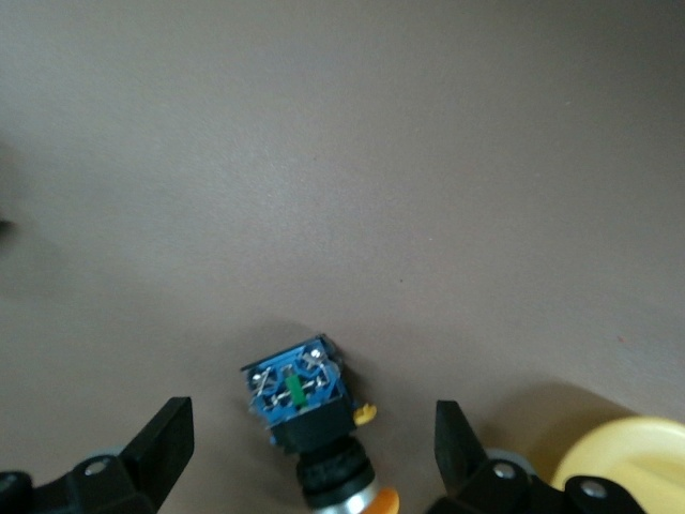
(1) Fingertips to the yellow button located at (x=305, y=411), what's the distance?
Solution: 12mm
